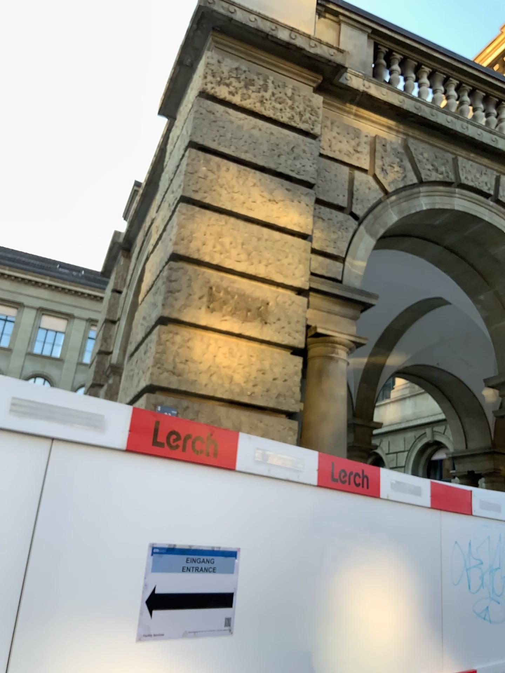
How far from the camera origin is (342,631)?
2.50 m

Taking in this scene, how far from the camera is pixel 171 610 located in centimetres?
190

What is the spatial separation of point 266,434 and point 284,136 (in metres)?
2.61

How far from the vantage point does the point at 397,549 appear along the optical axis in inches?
114

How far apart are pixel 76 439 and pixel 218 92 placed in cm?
387

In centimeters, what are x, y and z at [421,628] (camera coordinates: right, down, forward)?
(87, 154, 292)

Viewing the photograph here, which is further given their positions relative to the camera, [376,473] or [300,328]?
[300,328]

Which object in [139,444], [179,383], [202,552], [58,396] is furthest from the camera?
[179,383]

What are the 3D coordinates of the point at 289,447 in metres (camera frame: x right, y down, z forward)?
(0.16, 0.51, 2.46)

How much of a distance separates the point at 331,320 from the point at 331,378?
1.72 feet

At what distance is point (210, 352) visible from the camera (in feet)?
13.5

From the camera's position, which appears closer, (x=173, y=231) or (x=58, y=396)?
(x=58, y=396)

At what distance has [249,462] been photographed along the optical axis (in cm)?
227

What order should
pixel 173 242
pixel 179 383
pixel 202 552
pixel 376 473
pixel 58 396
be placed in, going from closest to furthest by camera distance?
pixel 58 396 < pixel 202 552 < pixel 376 473 < pixel 179 383 < pixel 173 242

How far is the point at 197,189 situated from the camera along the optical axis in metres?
4.48

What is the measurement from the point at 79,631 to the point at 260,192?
12.1 ft

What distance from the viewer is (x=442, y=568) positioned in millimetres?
3184

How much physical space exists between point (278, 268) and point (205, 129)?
1.34 m

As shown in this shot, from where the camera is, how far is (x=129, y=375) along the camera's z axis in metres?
4.22

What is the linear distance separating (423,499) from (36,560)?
2204 millimetres

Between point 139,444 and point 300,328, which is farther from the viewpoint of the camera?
point 300,328

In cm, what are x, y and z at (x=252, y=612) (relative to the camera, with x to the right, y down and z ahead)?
(0, 107, 214)

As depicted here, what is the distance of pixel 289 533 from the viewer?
2367 millimetres
